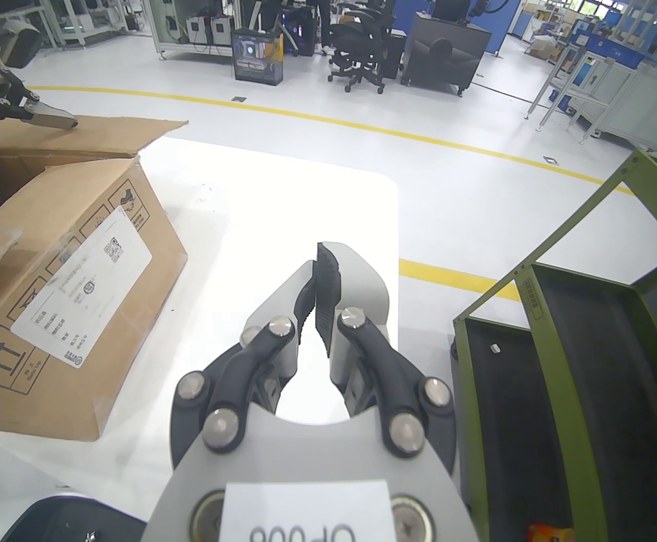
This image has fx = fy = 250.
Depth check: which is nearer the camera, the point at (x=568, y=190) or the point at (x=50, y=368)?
the point at (x=50, y=368)
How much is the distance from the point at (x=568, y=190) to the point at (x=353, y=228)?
98.6 in
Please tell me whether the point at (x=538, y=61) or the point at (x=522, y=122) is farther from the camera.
the point at (x=538, y=61)
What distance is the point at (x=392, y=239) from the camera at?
16.7 in
